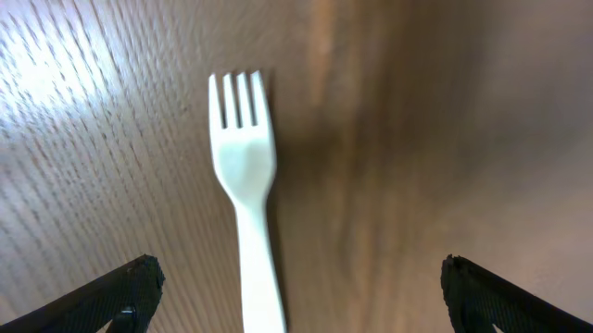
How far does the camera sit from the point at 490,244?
192mm

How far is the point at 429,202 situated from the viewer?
6.64 inches

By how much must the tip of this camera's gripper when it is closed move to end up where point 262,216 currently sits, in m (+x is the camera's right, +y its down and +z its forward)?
(-0.017, -0.009, 0.054)

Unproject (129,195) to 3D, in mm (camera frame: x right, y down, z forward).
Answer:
(-75, 13, 132)

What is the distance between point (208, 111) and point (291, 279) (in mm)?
102

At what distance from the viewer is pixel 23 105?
4.37 inches

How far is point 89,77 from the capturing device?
0.369ft

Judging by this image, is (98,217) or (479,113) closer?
(98,217)

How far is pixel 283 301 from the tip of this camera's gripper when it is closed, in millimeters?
90

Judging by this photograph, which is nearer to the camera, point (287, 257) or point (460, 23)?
point (460, 23)

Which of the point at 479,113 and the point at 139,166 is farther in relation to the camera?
the point at 479,113

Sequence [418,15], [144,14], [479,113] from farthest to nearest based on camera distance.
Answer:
1. [479,113]
2. [418,15]
3. [144,14]

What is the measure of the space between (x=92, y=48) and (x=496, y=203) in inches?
8.55

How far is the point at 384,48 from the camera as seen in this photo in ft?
0.433

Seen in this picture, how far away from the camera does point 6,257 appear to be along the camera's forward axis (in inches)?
5.15

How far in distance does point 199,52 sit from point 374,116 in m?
0.082

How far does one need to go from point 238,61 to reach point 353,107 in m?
0.055

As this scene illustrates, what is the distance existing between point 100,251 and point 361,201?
12.9cm

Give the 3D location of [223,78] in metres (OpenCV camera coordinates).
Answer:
(-0.031, -0.036, 0.122)

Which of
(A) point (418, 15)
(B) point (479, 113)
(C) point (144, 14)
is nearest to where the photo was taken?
(C) point (144, 14)

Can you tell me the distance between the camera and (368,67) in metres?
0.133

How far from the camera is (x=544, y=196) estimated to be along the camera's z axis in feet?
0.613

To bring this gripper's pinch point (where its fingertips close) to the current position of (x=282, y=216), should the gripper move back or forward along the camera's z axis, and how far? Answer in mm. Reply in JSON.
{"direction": "forward", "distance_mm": 57}

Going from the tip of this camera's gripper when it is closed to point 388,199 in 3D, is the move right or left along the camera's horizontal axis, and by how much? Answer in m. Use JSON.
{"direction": "right", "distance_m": 0.049}

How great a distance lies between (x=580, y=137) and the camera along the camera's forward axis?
17.5cm

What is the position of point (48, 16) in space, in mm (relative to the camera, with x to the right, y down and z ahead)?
(-86, -52, 103)

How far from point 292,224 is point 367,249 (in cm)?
4.9
